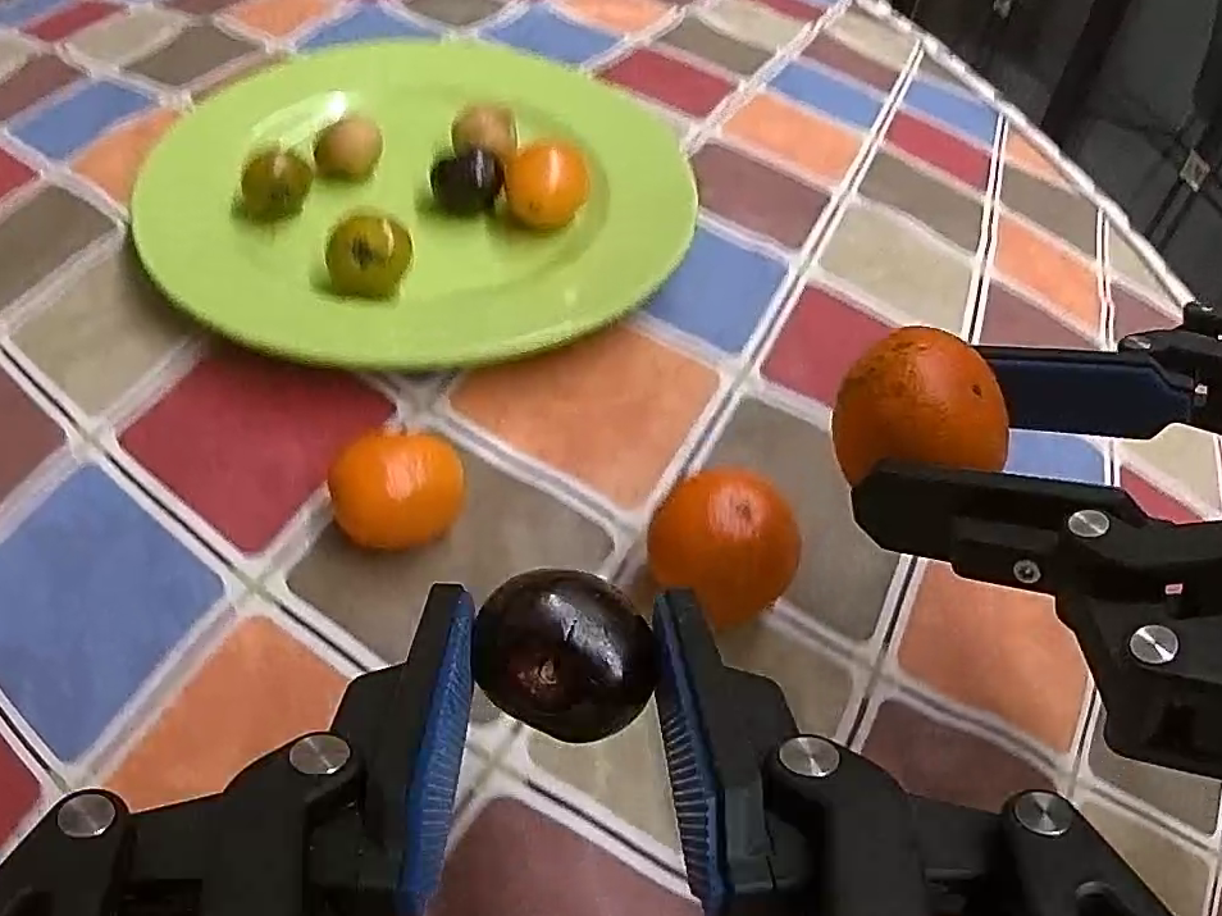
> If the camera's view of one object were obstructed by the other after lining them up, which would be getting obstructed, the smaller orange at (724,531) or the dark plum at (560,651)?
the smaller orange
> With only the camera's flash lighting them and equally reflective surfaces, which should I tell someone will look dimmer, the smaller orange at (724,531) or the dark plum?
the smaller orange
